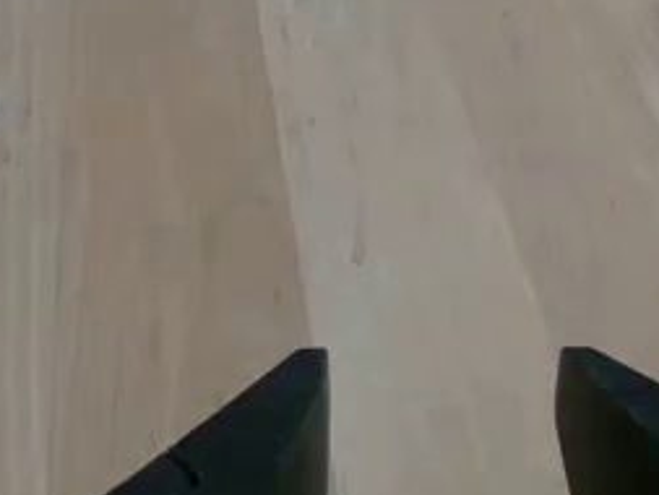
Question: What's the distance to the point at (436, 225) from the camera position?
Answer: 18.2 cm

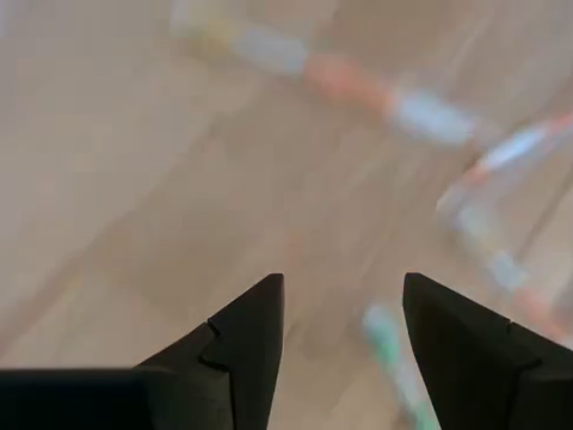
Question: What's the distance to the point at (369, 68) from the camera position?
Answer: 20.1 cm

